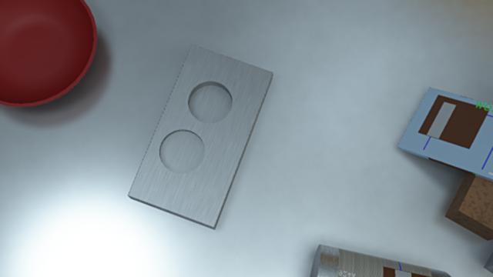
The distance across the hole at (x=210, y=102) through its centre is 4.0 cm.
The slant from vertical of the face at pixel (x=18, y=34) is 90°.
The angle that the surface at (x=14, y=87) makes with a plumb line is 58°.
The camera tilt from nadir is 15°.
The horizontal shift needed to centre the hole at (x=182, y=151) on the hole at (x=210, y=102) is 5.2 cm.
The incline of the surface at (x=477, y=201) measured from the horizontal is 0°.
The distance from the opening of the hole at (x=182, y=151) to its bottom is 0.6 cm.
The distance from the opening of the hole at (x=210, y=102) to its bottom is 1.1 cm.
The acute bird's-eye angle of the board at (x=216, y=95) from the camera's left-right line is 70°.
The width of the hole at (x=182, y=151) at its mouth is 4.0 cm.
